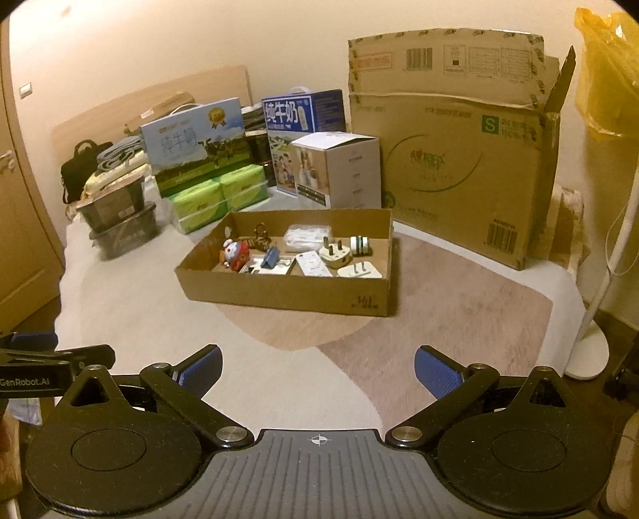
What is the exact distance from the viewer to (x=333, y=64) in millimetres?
1210

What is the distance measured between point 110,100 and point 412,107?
1.730 metres

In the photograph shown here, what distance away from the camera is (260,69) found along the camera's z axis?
5.137 feet

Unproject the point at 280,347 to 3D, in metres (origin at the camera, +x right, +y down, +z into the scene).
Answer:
(-0.053, 0.094, 0.385)

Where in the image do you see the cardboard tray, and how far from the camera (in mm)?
(287, 290), 412 mm

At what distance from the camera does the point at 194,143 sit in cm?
66.2

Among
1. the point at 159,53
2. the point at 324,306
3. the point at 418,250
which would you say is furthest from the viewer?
the point at 159,53

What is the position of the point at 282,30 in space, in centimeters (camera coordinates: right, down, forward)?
(-21.8, -140.7, 127.1)

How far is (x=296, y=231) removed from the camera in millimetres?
571

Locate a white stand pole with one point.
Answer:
(606,279)

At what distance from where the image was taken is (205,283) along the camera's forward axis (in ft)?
1.460

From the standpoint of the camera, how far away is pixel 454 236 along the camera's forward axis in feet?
1.719

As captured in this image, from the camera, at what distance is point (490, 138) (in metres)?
0.371

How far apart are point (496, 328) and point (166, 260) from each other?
2.129ft

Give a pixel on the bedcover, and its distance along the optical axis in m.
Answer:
(259, 378), 0.349 m

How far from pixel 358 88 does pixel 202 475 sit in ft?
2.109

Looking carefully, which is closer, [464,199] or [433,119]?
[433,119]

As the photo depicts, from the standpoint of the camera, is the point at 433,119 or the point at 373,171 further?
the point at 373,171

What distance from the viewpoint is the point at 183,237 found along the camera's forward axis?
2.254 feet

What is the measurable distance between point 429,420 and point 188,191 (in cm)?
76.4
